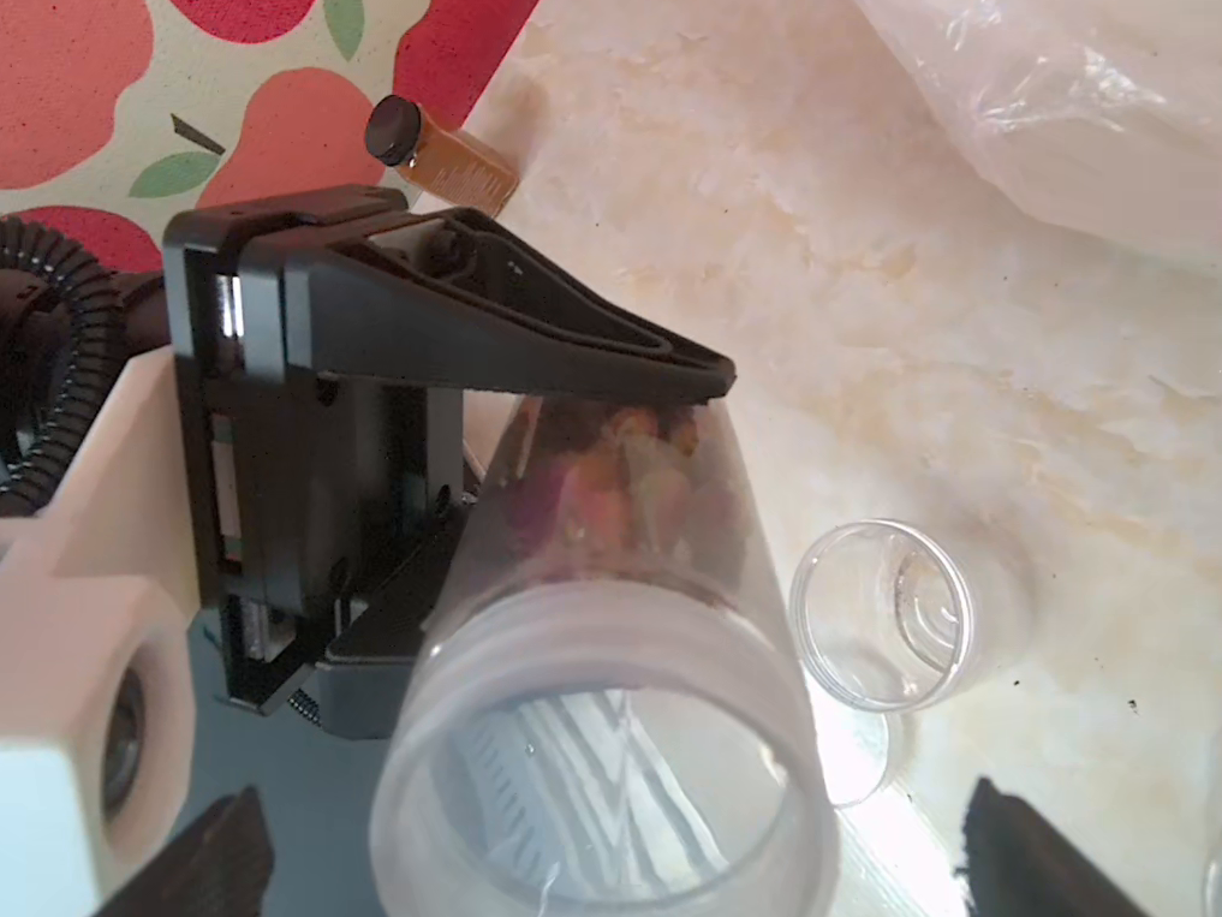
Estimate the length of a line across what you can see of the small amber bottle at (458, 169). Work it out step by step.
Actual span: about 11.0 cm
Opposite edges: (370, 118), (507, 198)
Apparent span = sqrt((507 - 370)^2 + (198 - 118)^2) = 159 px
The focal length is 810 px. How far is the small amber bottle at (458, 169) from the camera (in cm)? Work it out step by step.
Depth = focal length * actual span / apparent span = 810 * 11.0 / 159 = 56.0 cm
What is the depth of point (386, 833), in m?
0.095
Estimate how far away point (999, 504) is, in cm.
37.7
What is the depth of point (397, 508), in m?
0.189
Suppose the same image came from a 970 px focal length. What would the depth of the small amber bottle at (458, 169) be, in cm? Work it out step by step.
Depth = focal length * actual span / apparent span = 970 * 11.0 / 159 = 67.1 cm
